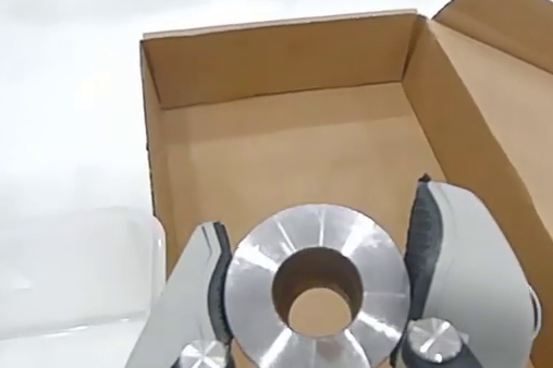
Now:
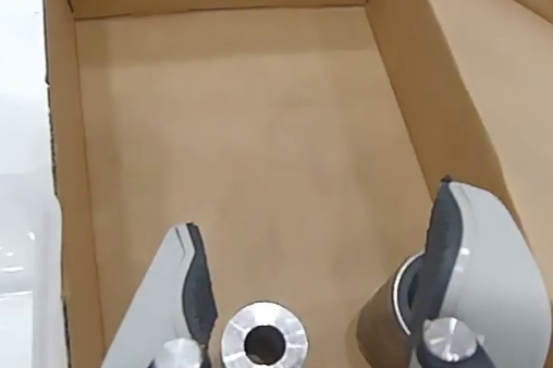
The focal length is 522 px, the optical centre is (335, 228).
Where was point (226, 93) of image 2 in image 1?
[287, 157]
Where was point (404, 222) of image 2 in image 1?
hidden
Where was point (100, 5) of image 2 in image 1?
[182, 96]
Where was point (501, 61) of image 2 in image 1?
[523, 113]
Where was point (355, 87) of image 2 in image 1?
[397, 146]
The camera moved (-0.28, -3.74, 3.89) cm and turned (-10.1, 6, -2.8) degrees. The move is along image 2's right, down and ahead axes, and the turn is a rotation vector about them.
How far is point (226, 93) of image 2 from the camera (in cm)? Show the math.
Same point in image 1: (287, 157)
Lens distortion: small
Corrected for the turn = (287, 157) rotated by (10.1, -6, 2.8) degrees = (234, 54)
Parallax in y = 54 - 93 = -39 px
Pixels from centre = 54 - 228 = -174 px
Depth = (focal length × move down - pixels from centre × move ahead) / parallax = (522 × (-3.74) - (-174) × 3.89) / (-39) = (-1952.28 - (-676.86)) / (-39) = -1275.42 / (-39) = 32.7 cm
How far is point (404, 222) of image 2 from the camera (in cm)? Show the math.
Same point in image 1: hidden, so can't triangulate
Estimated depth ≈ 31.9 cm
